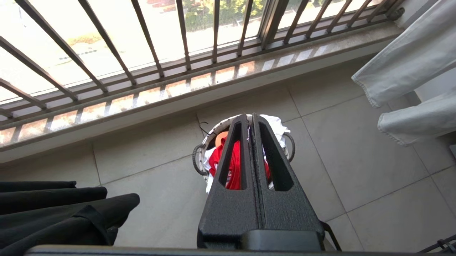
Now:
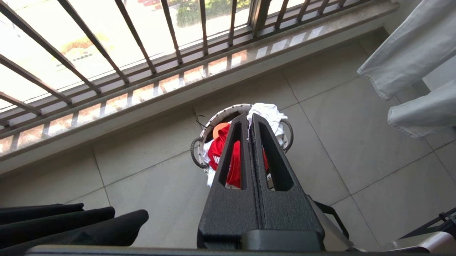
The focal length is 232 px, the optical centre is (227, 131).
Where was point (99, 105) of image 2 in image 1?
[104, 104]
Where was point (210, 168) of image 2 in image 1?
[210, 175]
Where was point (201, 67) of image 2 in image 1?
[208, 75]
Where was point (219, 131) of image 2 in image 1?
[222, 139]
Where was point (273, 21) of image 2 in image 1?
[283, 36]
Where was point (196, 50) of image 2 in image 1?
[206, 57]
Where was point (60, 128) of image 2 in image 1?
[63, 124]
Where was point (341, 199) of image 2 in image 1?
[336, 216]
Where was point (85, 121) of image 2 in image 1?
[89, 118]
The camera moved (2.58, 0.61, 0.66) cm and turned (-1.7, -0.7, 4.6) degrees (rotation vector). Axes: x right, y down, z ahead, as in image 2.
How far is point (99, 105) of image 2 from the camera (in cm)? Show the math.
Same point in image 1: (104, 104)
Lens distortion: small
With the camera's turn undone = (104, 104) rotated by (1.7, 0.7, -4.6) degrees = (105, 107)
Parallax in x = 105 − 99 = 6 px, too small to triangulate
Depth by eye ≈ 110.3 cm
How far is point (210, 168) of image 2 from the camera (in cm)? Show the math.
Same point in image 1: (210, 175)
Lens distortion: small
With the camera's turn undone = (210, 175) rotated by (1.7, 0.7, -4.6) degrees = (216, 169)
Parallax in x = 216 − 210 = 6 px, too small to triangulate
Depth by eye ≈ 98.7 cm
